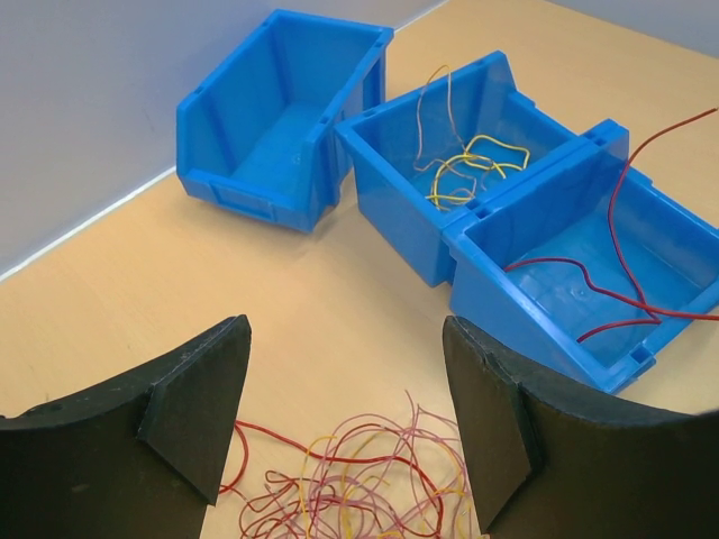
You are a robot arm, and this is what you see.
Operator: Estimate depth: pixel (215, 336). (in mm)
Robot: About 121 millimeters from the camera.
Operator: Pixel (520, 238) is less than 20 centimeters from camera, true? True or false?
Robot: false
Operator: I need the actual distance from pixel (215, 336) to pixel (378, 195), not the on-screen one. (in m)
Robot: The distance is about 0.302 meters.
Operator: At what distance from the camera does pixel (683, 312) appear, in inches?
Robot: Around 11.0 inches.
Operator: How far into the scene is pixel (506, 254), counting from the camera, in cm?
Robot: 40.7 centimeters.
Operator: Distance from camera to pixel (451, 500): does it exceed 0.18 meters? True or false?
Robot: true
